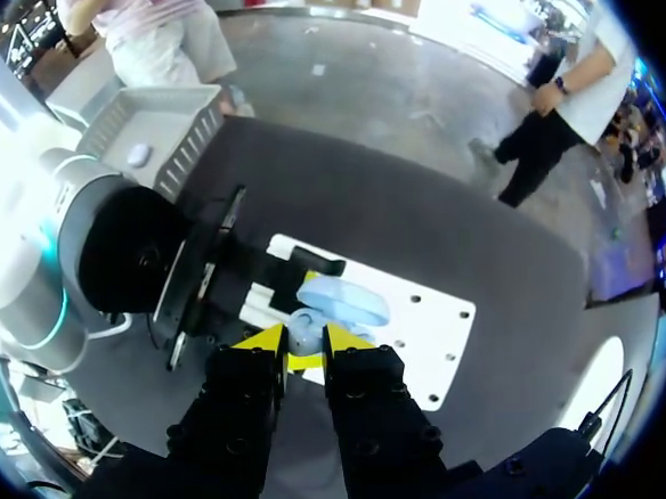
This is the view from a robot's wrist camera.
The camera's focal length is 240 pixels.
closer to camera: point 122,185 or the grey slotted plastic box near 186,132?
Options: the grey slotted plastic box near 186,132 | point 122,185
point 122,185
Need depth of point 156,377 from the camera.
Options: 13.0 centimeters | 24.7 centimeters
24.7 centimeters
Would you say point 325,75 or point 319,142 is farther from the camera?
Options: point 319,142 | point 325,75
point 325,75
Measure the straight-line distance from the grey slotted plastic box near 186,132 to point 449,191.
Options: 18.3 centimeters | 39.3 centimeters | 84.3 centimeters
39.3 centimeters
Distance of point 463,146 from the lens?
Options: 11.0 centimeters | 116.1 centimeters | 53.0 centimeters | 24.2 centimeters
116.1 centimeters
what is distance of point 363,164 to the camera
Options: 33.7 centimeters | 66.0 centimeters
33.7 centimeters
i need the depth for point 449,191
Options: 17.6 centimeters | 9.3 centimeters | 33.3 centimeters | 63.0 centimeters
33.3 centimeters
